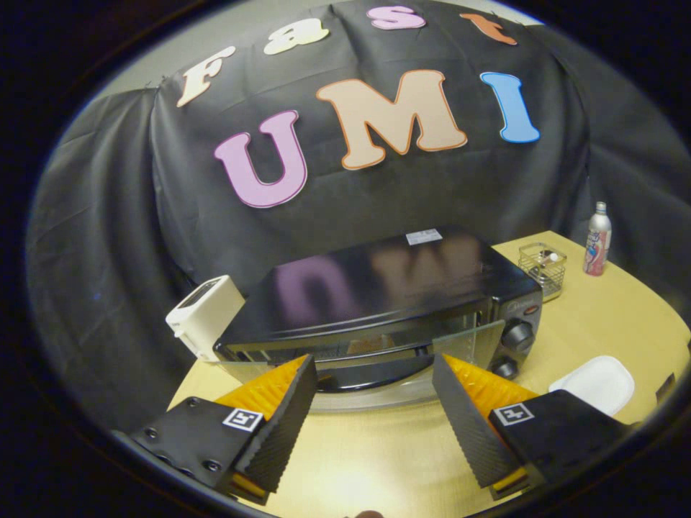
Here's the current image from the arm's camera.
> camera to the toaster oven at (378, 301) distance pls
21.1cm
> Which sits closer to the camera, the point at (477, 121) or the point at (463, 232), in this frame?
The point at (463, 232)
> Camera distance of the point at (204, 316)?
44.5cm
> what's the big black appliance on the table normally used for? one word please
cooking
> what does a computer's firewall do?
blocks unwanted network traffic
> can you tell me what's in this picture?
a gripper's two jaws reach toward a black appliance on a light wooden table, with a few other items around it and colorful letters on a black curtain behind.
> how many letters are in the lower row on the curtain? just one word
three
